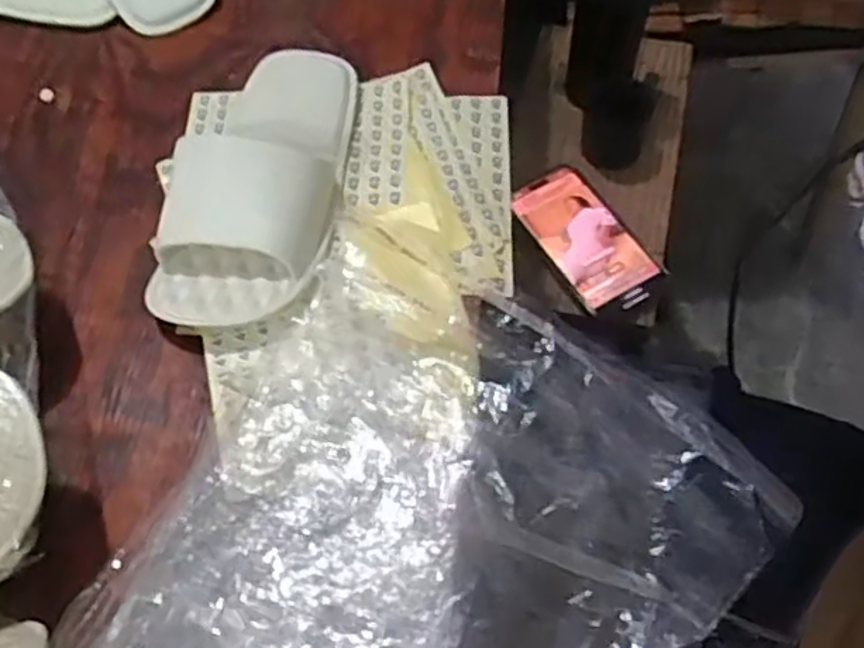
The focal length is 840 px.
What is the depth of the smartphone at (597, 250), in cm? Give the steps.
Edges: (531, 183), (637, 306)
True size across the view ≈ 14.3 cm
Size in the image = √((637 − 531)² + (306 − 183)²) = 162 px
Depth = focal length × true size / size in the image = 840 × 14.3 / 162 = 74.1 cm
